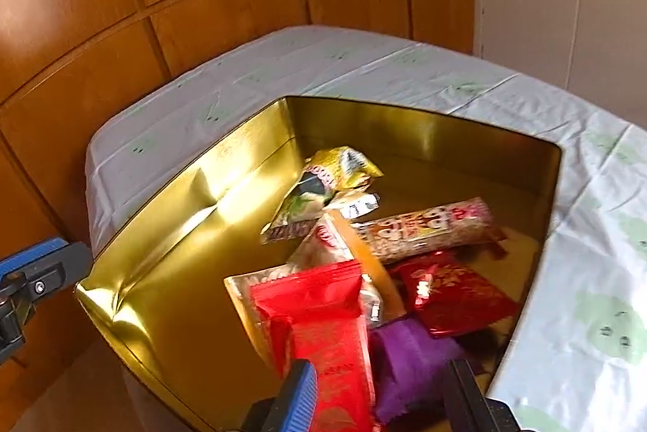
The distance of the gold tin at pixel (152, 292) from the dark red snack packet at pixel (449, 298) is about 0.228 metres.
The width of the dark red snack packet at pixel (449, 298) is 0.045 metres.
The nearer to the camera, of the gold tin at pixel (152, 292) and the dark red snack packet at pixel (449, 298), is the dark red snack packet.
